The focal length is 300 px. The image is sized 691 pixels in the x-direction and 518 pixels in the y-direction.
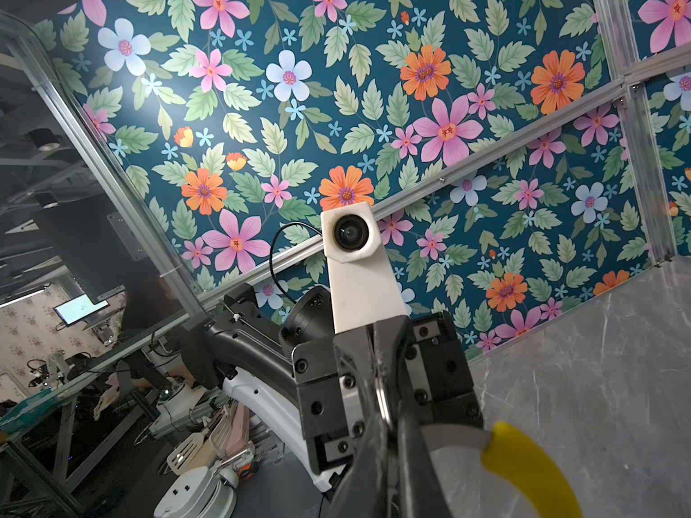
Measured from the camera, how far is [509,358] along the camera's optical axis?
24.21 inches

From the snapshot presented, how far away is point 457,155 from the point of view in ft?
2.067

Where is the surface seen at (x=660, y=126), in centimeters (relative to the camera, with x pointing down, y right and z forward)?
(-26.0, 65.2, 52.9)

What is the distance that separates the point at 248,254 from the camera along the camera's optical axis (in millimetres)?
710

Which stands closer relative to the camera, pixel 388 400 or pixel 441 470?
pixel 388 400

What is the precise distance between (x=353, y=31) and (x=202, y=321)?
55.9 cm

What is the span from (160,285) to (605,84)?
1122mm

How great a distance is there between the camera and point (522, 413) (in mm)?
496

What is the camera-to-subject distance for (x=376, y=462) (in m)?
0.071

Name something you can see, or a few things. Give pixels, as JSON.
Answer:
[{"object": "thin grey keyring", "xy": [456, 433]}]

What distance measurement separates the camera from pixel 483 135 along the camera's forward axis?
615 millimetres

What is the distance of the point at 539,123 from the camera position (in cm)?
58.2

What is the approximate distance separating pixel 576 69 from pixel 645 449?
2.171 feet

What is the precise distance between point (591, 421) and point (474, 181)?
46.5 centimetres

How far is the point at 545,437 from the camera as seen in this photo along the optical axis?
441mm

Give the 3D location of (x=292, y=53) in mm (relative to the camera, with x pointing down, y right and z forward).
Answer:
(-379, -99, 607)

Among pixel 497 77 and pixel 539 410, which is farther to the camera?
pixel 497 77

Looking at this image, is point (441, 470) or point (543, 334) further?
point (543, 334)
